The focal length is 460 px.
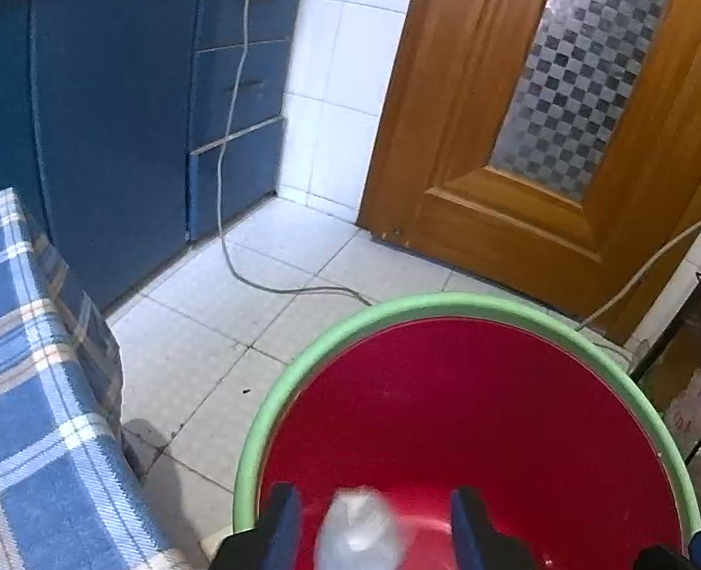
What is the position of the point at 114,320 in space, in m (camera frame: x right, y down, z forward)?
(-0.529, 0.058, 0.945)

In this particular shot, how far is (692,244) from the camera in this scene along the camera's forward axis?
97.3cm

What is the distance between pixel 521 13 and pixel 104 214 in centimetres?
95.8

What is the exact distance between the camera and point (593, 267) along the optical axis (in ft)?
3.63

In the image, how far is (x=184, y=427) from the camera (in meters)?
0.78

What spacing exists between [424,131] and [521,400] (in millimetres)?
929

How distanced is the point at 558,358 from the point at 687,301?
333 millimetres

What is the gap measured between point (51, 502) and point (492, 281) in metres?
1.25

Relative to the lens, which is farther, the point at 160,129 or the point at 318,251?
the point at 318,251

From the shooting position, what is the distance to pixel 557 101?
953 millimetres

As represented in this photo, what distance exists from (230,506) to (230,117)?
869 millimetres

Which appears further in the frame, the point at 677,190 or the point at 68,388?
the point at 677,190

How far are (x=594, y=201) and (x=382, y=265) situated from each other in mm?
586

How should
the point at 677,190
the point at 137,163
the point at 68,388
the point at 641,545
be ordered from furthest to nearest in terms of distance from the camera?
the point at 677,190, the point at 137,163, the point at 641,545, the point at 68,388

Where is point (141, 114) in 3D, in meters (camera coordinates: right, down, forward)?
(-0.401, -0.347, 0.800)

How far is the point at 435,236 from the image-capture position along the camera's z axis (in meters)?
1.25

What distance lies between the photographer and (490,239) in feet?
3.89

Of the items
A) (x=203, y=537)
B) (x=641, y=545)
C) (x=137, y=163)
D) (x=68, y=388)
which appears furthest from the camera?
(x=137, y=163)

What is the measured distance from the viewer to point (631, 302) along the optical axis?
1129 millimetres

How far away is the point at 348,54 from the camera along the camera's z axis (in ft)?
3.73

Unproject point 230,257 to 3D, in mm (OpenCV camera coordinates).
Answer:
(-312, -79, 1185)

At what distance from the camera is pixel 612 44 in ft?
2.71

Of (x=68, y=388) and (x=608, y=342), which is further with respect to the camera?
(x=608, y=342)
